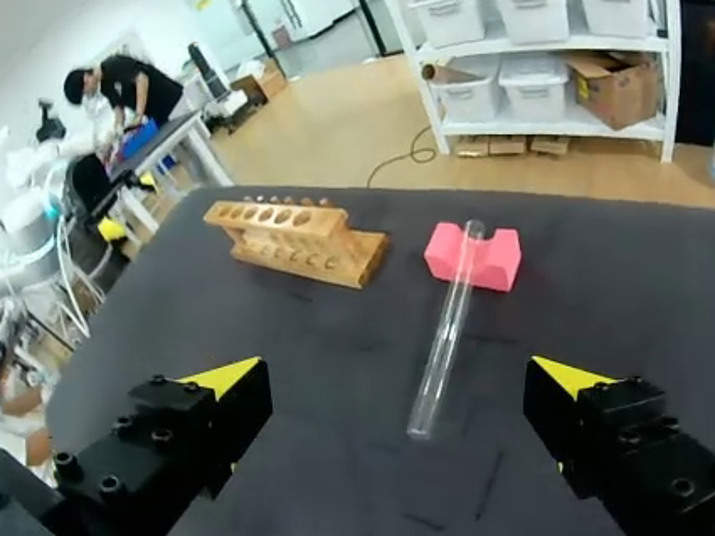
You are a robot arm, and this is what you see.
[request] The point at (251, 377) from the point at (374, 410), distance (m)? Tell me briefly.
[reply] Somewhere around 0.215 m.
[request] Pick the farther one: the point at (374, 410) or the point at (502, 98). Answer in a sentence.
[reply] The point at (502, 98) is deeper.
[request] What's the depth of the point at (522, 175) in this frame (m)? Tell me briefly.
[reply] Depth: 1.419 m.
[request] which is nearer, the point at (465, 101) or the point at (251, 377)
Answer in a sentence.
[reply] The nearer one is the point at (251, 377).
[request] If I'm looking through this camera, how far away is the point at (487, 449) (m)? Answer in a sentence.
[reply] That's 0.230 m.
[request] what is distance of the point at (596, 429) to the camera
In m, please. Tell me briefly.
[reply] Estimated at 0.058 m.
[request] How much is the distance from the point at (596, 429) to the point at (487, 449) (m)? Tell me briefly.
[reply] Roughly 0.205 m.
